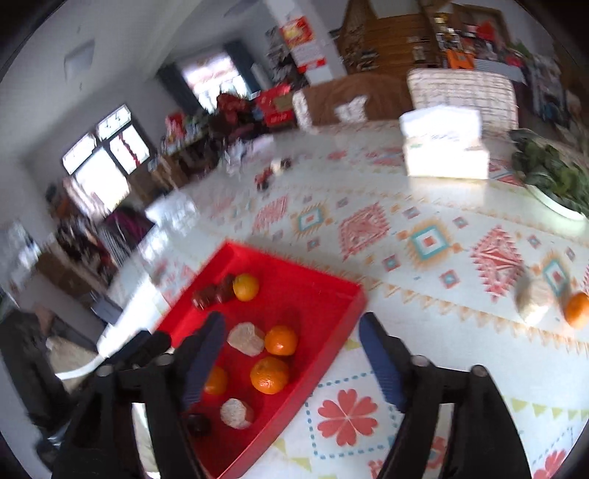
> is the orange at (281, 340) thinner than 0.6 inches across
Nope.
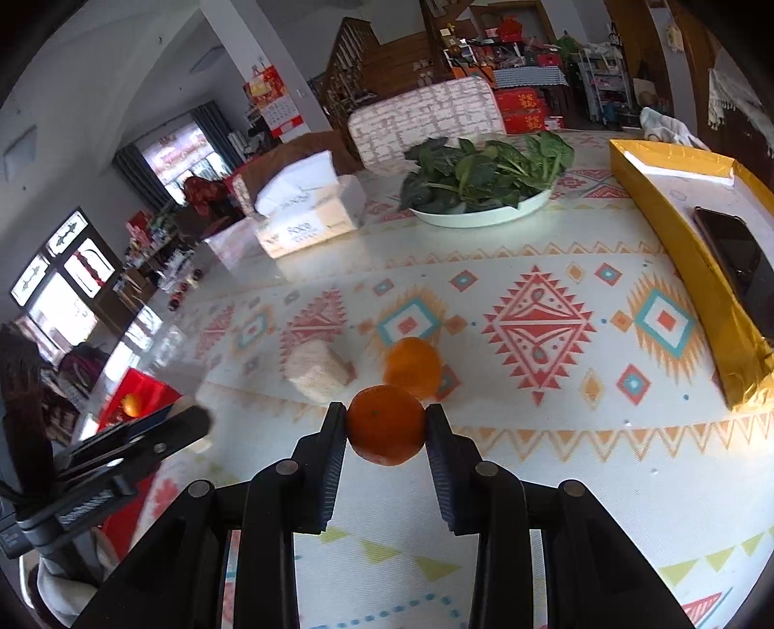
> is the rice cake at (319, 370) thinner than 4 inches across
Yep.
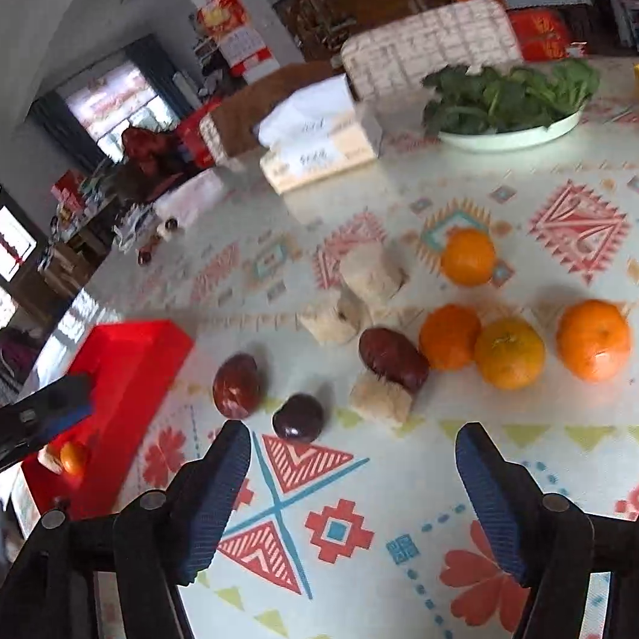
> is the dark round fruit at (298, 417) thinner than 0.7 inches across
Nope.
